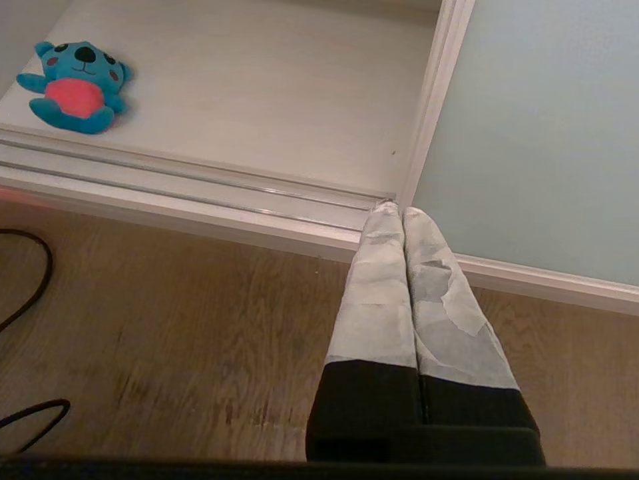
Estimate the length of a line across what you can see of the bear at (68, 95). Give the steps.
Actual size ≈ 15.6 cm
Edges: (52, 125), (97, 48)
Size in the image = √((97 - 52)² + (125 - 48)²) = 89 px
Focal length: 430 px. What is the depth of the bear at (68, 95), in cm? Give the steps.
Distance = focal length · actual size / size in the image = 430 · 15.6 / 89 = 75.4 cm
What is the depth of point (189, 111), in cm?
78.1
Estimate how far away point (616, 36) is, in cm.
32.6
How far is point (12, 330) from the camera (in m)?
0.68
